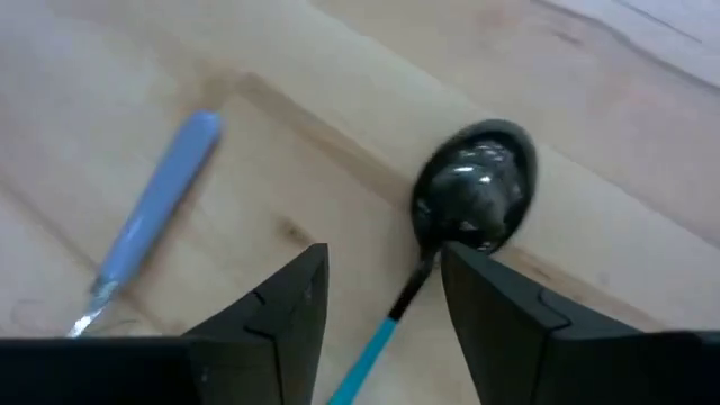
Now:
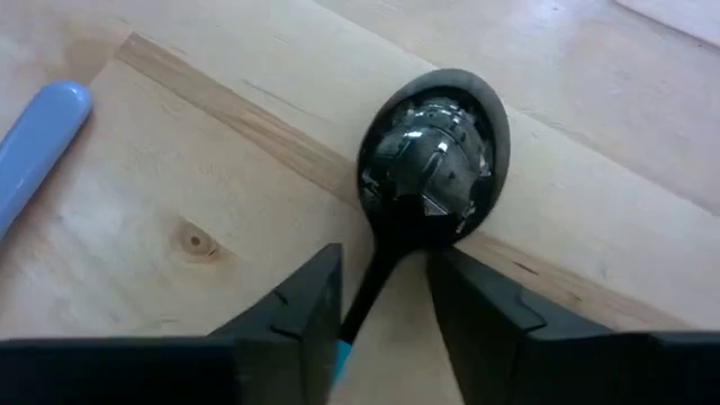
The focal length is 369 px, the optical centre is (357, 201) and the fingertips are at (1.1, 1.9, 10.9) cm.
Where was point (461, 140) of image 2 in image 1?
[501, 173]
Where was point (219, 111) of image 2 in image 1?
[310, 135]
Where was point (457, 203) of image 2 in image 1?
[493, 224]
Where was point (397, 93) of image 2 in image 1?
[455, 137]
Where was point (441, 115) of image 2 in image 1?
[488, 155]
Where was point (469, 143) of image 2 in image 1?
[507, 175]
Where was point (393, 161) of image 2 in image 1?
[444, 191]
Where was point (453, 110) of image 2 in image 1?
[498, 150]
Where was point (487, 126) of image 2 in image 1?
[523, 160]
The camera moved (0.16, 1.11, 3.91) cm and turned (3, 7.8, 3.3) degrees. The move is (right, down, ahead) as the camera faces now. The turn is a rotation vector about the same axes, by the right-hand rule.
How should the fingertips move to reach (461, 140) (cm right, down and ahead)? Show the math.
Match in image 1: (501, 173)
Lens distortion: small
With the camera's turn undone = (501, 173) rotated by (-3, -7.8, -3.3) degrees = (444, 187)
Disparity in y = 187 - 140 = 47 px
Pixels from centre = 187 - 201 = -14 px
Depth = (focal length × move down - pixels from centre × move ahead) / disparity = (369 × 1.11 - (-14) × 3.91) / 47 = (409.59 - (-54.74)) / 47 = 464.33 / 47 = 9.9 cm
Right of the camera = (x - centre x) × depth / focal length = (461 - 357) × 9.9 / 369 = 2.8 cm
Down from the camera = (y - centre y) × depth / focal length = (140 - 201) × 9.9 / 369 = -1.6 cm
Offset = (right, down, depth) - fingertips = (2.8, -1.6, 9.9) - (1.1, 1.9, 10.9) = (1.7, -3.5, -1.0) cm
Is that point where the fingertips would close? no
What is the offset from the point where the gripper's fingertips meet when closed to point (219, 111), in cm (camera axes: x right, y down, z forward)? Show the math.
Match in image 1: (310, 135)
Lens distortion: small
With the camera's turn undone = (310, 135) rotated by (-3, -7.8, -3.3) degrees = (255, 158)
Disparity in y = 158 - 111 = 47 px
Pixels from centre = 158 - 201 = -43 px
Depth = (focal length × move down - pixels from centre × move ahead) / disparity = (369 × 1.11 - (-43) × 3.91) / 47 = (409.59 - (-168.13)) / 47 = 577.72 / 47 = 12.3 cm
Right of the camera = (x - centre x) × depth / focal length = (219 - 357) × 12.3 / 369 = -4.6 cm
Down from the camera = (y - centre y) × depth / focal length = (111 - 201) × 12.3 / 369 = -3.0 cm
Offset = (right, down, depth) - fingertips = (-4.6, -3.0, 12.3) - (1.1, 1.9, 10.9) = (-5.7, -4.9, 1.4) cm
Is that point where the fingertips would close? no
